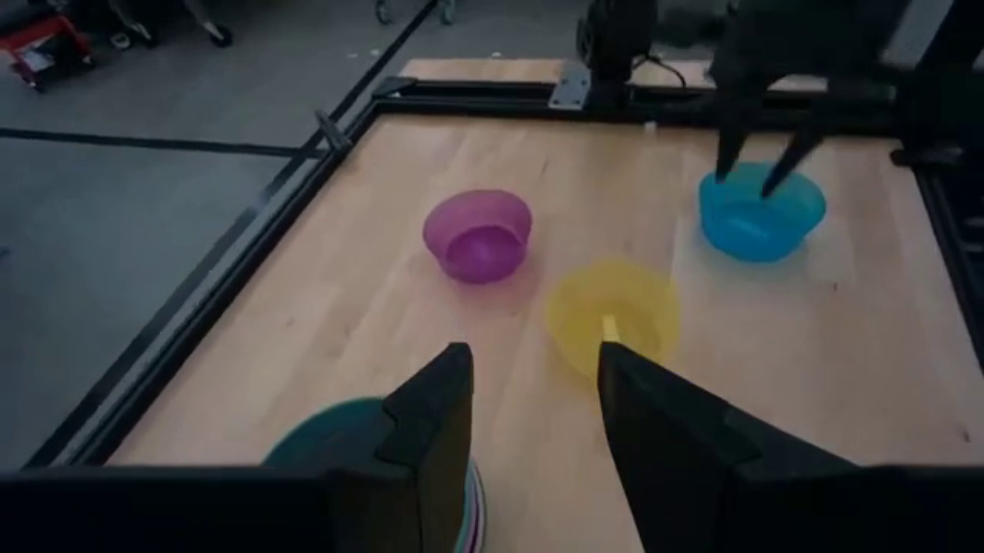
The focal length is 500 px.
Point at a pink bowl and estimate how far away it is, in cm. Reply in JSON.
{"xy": [480, 223], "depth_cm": 56.6}
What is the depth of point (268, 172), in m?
2.10
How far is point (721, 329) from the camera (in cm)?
46.1
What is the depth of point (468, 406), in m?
0.09
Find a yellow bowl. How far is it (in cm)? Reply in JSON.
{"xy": [612, 300], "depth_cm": 49.6}
